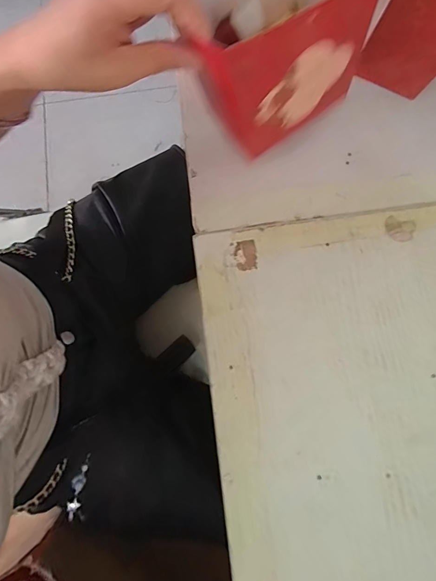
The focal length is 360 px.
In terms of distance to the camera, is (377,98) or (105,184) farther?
(105,184)

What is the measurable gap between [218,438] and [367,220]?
0.727ft

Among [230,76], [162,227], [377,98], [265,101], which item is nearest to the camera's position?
[230,76]

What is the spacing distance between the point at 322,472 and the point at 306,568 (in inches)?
2.61

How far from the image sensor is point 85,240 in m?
0.501

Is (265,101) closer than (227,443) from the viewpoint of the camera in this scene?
Yes

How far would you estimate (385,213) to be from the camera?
1.052ft

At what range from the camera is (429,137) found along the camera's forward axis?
316 mm

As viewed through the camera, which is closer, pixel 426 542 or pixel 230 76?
pixel 230 76

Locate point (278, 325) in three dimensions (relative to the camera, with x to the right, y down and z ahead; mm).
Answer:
(51, 23, 328)

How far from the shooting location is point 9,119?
10.39 inches

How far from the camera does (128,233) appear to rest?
49.9cm

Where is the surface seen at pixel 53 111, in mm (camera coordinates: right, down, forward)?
(-501, -546, 996)

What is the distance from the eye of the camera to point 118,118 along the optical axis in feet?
3.346

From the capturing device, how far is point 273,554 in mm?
336

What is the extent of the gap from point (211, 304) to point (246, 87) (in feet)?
0.612

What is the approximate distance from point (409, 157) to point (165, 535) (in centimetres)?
56.9

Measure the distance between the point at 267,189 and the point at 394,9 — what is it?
0.554 feet

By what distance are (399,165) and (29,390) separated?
0.381 m

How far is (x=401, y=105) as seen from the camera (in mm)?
313

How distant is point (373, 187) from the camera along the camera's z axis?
1.052 ft

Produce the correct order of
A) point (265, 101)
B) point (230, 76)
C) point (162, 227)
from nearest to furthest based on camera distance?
1. point (230, 76)
2. point (265, 101)
3. point (162, 227)

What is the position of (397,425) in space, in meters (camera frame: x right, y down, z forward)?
(0.144, 0.099, 0.330)
